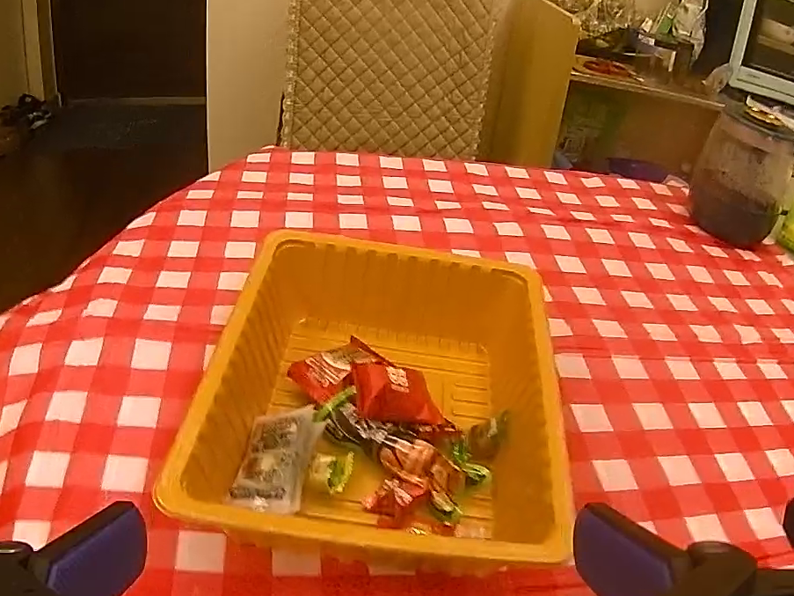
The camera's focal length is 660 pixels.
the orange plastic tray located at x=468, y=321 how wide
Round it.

Around 0.21 meters, I'd say.

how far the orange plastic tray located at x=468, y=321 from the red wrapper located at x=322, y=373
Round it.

About 0.14 meters, straight-line.

